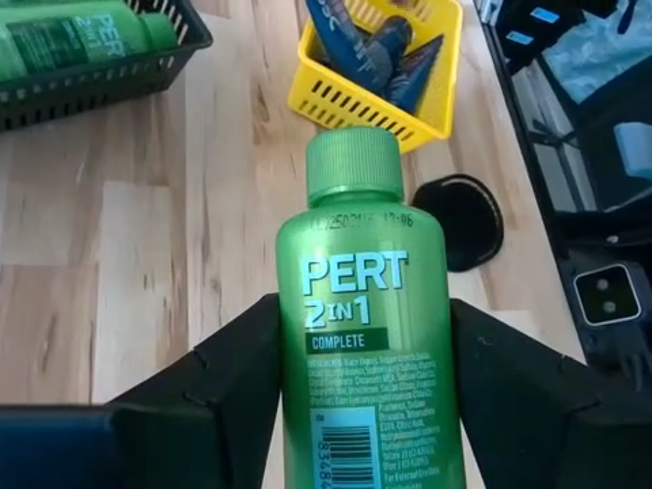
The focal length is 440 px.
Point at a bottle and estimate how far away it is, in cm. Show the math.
Pixel: (353, 319)
Edge pixels: (282, 313), (449, 306)
Apparent size = √((449 − 282)² + (313 − 306)²) = 167 px
Physical size ≈ 3.5 cm
Distance from the camera = focal length × physical size / apparent size = 440 × 3.5 / 167 = 9.2 cm
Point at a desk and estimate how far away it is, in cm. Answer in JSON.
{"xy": [64, 258], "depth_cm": 21.8}
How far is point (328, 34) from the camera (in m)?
0.27
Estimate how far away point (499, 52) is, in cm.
47.5
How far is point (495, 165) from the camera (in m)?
0.40
